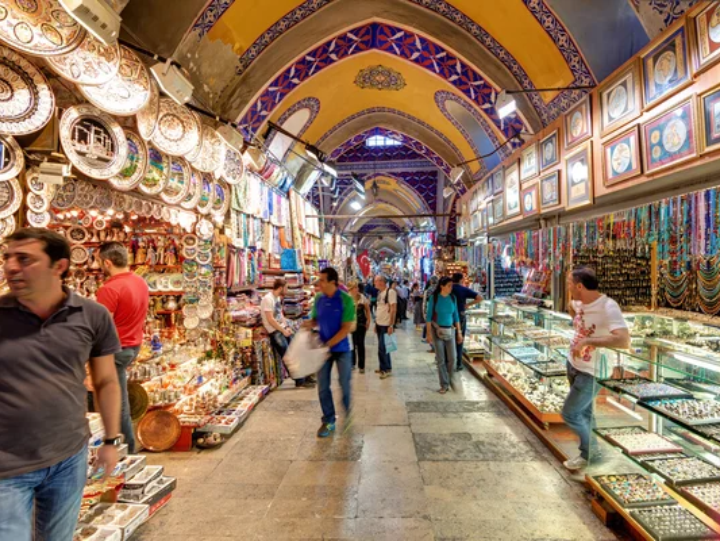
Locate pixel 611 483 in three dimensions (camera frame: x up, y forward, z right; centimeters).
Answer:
(-134, 252, 159)

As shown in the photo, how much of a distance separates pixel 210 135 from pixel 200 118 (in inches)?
8.6

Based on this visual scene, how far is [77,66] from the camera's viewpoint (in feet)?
8.94

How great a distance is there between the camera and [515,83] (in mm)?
5634

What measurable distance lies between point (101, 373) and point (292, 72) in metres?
5.68

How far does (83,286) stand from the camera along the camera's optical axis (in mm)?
5000

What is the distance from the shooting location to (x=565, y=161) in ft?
16.1

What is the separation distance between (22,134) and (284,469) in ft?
9.56

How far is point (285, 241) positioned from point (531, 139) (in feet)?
16.0

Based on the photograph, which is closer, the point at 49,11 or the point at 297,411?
the point at 49,11

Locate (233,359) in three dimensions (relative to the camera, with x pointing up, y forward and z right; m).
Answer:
(-1.11, 5.16, -1.60)

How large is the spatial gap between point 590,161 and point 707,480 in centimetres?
318

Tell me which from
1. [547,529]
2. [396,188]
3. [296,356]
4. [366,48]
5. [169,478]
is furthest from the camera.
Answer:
[396,188]

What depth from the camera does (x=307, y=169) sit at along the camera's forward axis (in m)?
9.55

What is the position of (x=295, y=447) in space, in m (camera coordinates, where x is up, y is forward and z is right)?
(-1.57, 3.63, -0.57)

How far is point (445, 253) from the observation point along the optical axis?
1248 cm

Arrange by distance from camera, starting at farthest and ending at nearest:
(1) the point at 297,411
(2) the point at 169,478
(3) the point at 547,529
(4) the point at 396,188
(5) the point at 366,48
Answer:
(4) the point at 396,188 > (5) the point at 366,48 > (1) the point at 297,411 > (2) the point at 169,478 > (3) the point at 547,529

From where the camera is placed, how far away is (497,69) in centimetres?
573

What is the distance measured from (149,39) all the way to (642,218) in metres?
4.86

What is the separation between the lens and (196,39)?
450cm

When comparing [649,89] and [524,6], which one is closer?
[649,89]

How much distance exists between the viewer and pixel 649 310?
355 centimetres
